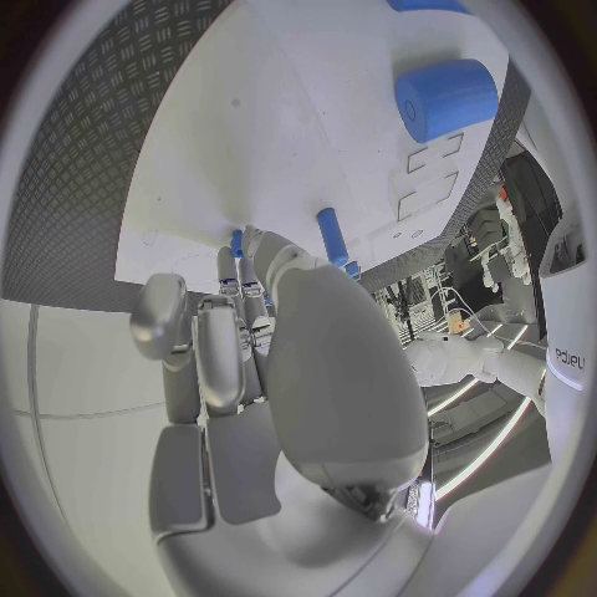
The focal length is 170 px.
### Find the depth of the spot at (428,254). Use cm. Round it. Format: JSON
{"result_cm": 39}

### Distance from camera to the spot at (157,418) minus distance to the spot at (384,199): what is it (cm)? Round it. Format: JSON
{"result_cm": 69}

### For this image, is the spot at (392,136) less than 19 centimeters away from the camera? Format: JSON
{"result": true}

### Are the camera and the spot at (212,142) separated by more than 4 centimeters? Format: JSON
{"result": true}

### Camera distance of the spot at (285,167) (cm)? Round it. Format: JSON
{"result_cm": 10}

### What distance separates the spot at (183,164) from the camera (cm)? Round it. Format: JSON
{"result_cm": 8}

